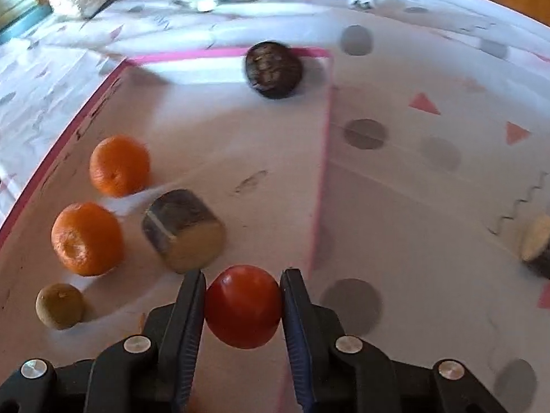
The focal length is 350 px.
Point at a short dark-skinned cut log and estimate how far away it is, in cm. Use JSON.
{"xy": [185, 235], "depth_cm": 15.6}
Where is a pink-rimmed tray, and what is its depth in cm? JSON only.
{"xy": [315, 186], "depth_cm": 20.1}
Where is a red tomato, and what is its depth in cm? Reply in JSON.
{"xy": [242, 307], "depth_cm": 10.2}
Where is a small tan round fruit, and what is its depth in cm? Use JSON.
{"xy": [60, 304], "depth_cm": 15.4}
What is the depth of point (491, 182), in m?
0.186
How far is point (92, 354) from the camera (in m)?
0.155
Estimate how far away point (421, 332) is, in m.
0.140
